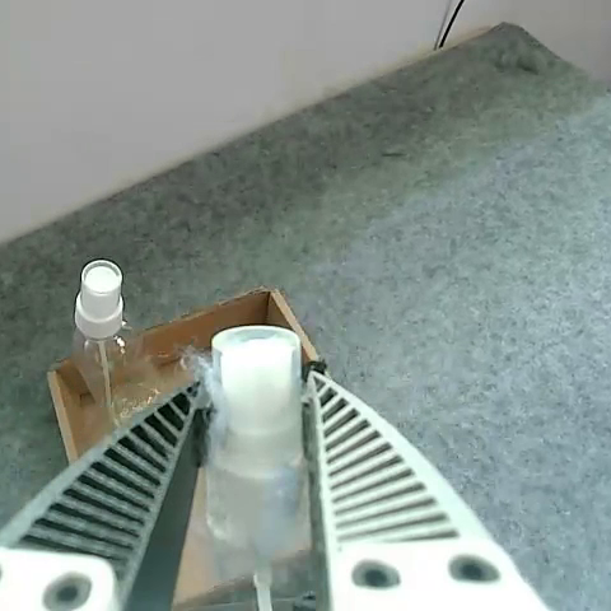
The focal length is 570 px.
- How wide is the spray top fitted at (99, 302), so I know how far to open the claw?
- I'd say 21 millimetres.
